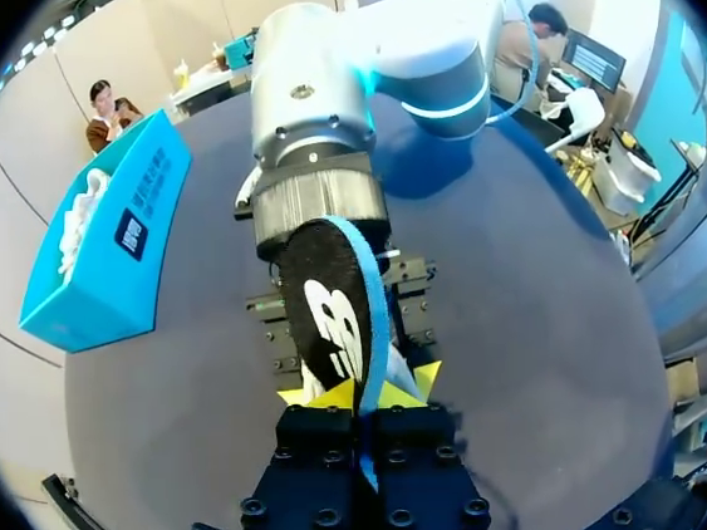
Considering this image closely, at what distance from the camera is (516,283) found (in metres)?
0.240

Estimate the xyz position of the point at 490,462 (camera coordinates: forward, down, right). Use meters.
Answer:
(0.160, 0.171, 0.117)

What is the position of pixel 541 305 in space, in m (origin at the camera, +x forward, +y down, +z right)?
(0.224, 0.041, 0.195)

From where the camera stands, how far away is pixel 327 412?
8.2 centimetres

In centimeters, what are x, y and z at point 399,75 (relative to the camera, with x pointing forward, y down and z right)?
(17.3, -15.4, 3.5)

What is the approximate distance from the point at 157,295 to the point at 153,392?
129 mm

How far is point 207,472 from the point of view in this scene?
0.575 feet

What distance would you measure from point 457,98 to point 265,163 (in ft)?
0.574

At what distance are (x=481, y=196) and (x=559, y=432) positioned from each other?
28.9cm

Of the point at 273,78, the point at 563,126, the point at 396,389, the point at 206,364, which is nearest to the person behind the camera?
the point at 396,389

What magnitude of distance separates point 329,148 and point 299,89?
0.051m

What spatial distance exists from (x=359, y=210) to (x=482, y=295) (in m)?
0.182

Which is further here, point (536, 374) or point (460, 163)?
point (460, 163)

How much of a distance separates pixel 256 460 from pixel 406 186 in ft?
1.140

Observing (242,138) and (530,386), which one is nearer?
(530,386)

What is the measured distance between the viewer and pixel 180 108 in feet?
3.766

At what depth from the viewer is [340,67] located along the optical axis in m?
0.160

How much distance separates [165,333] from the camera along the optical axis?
258 mm

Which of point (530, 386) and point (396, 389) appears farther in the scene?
point (530, 386)

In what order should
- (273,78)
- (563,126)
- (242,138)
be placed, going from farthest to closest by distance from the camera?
(563,126) → (242,138) → (273,78)

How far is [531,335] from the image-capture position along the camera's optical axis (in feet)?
0.691

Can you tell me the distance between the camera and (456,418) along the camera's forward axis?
7.36 inches

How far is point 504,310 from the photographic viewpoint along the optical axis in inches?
8.99
